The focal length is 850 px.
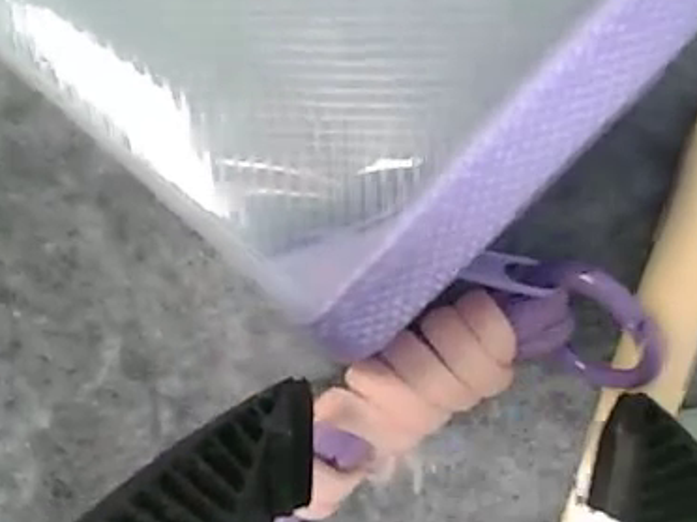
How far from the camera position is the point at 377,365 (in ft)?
0.44

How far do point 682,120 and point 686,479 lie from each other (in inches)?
2.14

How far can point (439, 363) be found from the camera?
132mm

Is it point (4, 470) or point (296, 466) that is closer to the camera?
point (296, 466)

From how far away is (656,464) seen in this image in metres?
0.11

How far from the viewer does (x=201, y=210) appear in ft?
0.47

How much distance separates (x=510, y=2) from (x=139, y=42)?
2.31 inches

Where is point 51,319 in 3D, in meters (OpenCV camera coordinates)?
(-0.053, 0.010, 0.152)

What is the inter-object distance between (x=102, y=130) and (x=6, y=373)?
0.164 ft

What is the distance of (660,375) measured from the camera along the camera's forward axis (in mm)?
130

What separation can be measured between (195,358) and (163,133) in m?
0.04

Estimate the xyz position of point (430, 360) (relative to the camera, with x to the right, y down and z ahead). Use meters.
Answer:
(0.013, 0.015, 0.132)

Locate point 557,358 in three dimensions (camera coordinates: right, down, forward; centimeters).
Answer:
(3.4, 1.6, 13.8)

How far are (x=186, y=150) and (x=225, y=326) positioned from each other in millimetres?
31

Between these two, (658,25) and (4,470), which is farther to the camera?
(4,470)

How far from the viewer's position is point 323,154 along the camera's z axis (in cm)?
13.7

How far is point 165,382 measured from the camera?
0.15m

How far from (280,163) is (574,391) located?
6.2cm

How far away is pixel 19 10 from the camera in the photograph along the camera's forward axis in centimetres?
13.9

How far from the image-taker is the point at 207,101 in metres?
0.14
